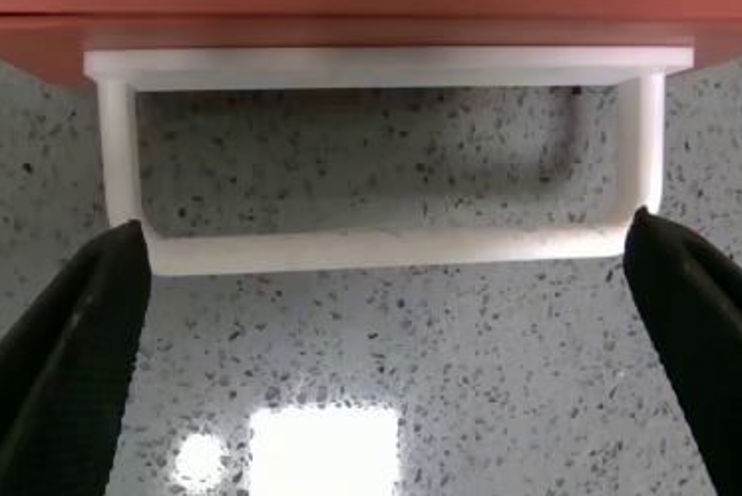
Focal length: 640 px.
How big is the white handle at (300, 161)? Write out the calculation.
True size ≈ 14.7 cm
Edges: (105, 163), (662, 158)
Size in the image = √((662 − 105)² + (163 − 158)²) = 557 px
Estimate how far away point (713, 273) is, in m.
0.10
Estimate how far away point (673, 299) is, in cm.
10.1
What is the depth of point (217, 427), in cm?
21.3
